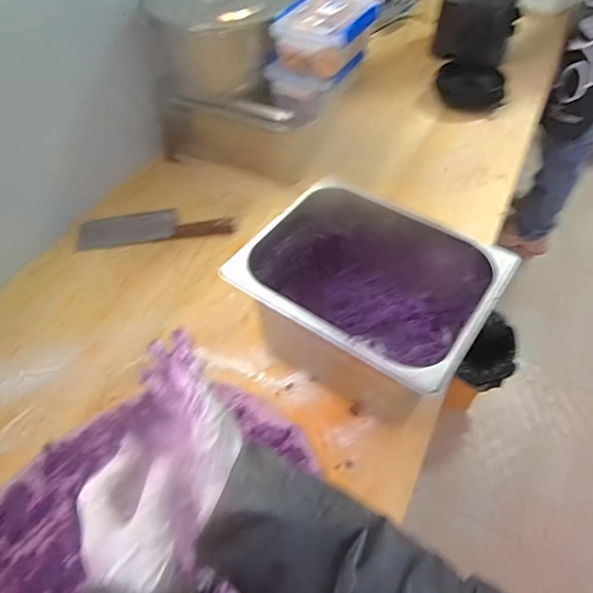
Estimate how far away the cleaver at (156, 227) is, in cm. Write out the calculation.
Endpoints: (77, 237), (233, 219)
True span ~ 31.0 cm
Span in the image = sqrt((233 - 77)**2 + (237 - 219)**2) = 157 px
Focal length ~ 460 px
Depth = focal length * true span / span in the image = 460 * 31.0 / 157 = 90.8 cm
